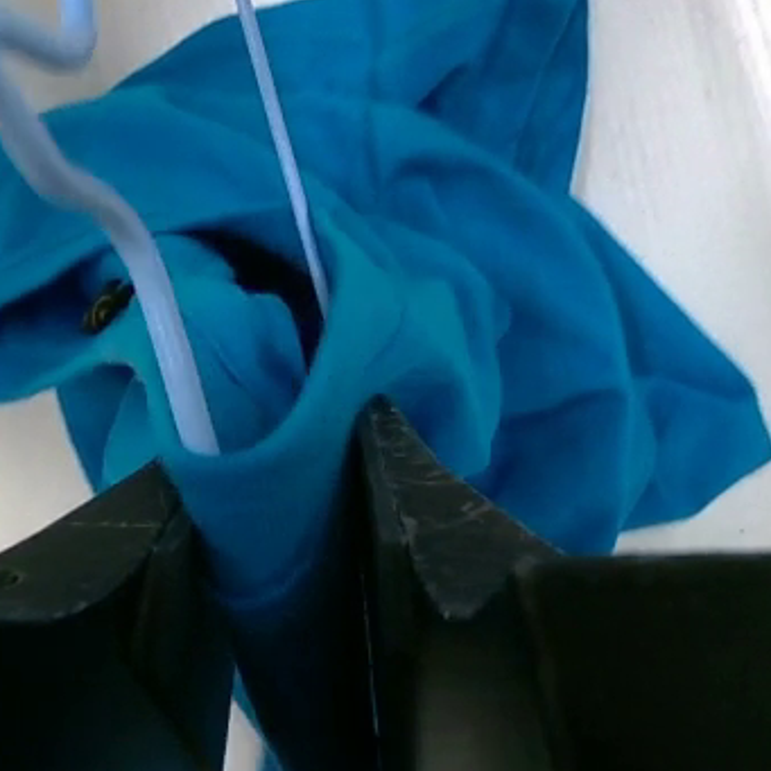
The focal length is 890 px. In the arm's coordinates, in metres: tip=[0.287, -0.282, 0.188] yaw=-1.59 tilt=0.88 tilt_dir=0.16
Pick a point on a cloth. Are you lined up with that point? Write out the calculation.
Cloth: at (557, 380)
Where the gripper would land if it went straight down: (299, 412)
Error right in the picture ≈ 0.046 m
Error up in the picture ≈ -0.006 m, ignoring height (the point only appears above the landing spot because of the viewpoint)
Picture right, in the arm's axes = (cos(yaw), sin(yaw)) = (cos(-1.59), sin(-1.59)) = (-0.019, -1.000)
Picture up, in the arm's axes = (-sin(yaw), cos(yaw)) = (1.000, -0.019)
Move = error right * picture right + error up * picture up = 0.046 * (-0.019, -1.000) + (-0.006) * (1.000, -0.019) = (-0.007, -0.046) m
Goal = tip + move = (0.287, -0.282) + (-0.007, -0.046) = (0.280, -0.328) m
Distance to move = sqrt((-0.007)^2 + (-0.046)^2) = 0.047 m
Lined up (within 0.02 m)? 0.047 >= 0.02, so no
